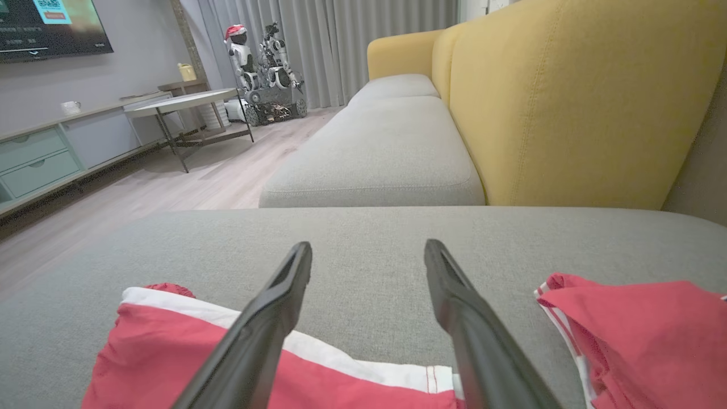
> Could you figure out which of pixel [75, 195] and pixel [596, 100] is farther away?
Pixel [75, 195], it's more distant.
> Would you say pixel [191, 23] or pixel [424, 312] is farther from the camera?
Pixel [191, 23].
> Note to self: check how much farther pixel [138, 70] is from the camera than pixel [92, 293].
Around 216 centimetres, I think.
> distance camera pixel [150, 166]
It's about 230 centimetres away.
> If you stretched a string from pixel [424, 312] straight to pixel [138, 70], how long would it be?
approx 350 centimetres
